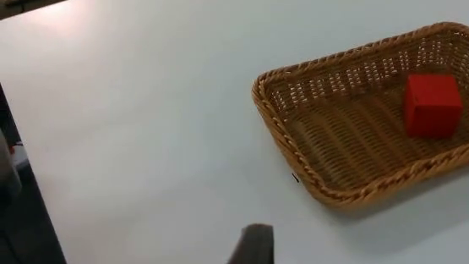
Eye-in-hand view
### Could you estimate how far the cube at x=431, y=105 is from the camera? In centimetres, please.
~53.1 centimetres.

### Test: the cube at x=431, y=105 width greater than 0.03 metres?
Yes.

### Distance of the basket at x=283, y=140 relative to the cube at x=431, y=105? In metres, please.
~0.159 metres.

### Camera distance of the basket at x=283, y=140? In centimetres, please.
~50.4 centimetres.

